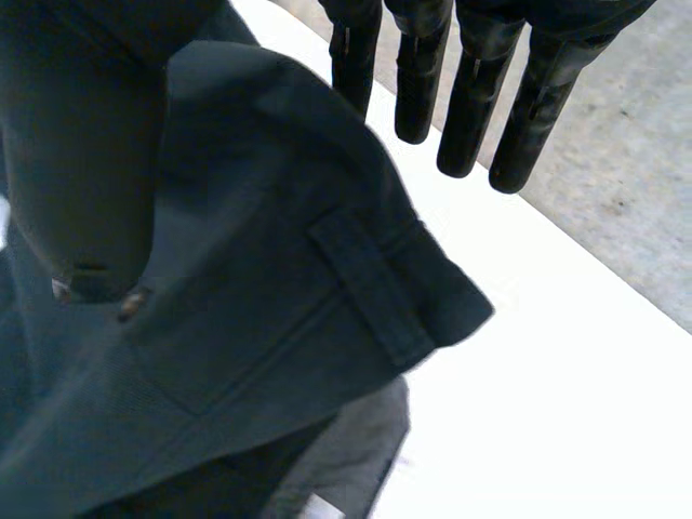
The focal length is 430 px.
### Could you figure out which of the spot at x=648, y=82 and the spot at x=297, y=34 is farther away?
The spot at x=297, y=34

### Could you figure out which of the spot at x=615, y=427 and the spot at x=522, y=214 is farther away?
The spot at x=522, y=214

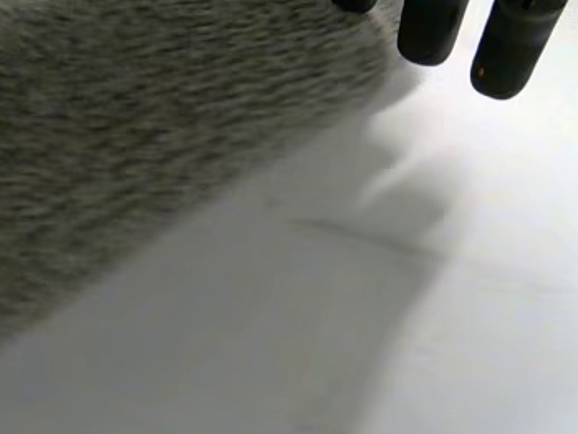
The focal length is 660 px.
### Could you figure out which of the spot at x=380, y=295 and the spot at x=558, y=216 is farther away?
The spot at x=558, y=216

### Could you figure out which of the spot at x=449, y=209 and the spot at x=378, y=318 is farther away?
The spot at x=449, y=209

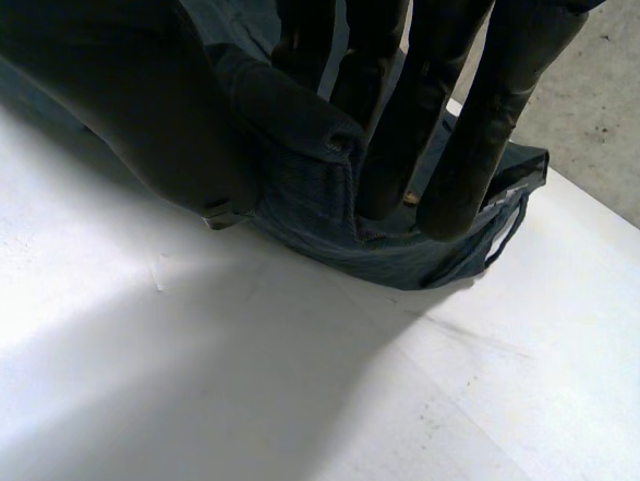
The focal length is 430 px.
### Could you figure out which of the spot at x=137, y=195 and the spot at x=345, y=409 is farther away?
The spot at x=137, y=195

### Could you figure out which of the spot at x=238, y=259 and the spot at x=545, y=321 is farther away?
The spot at x=545, y=321

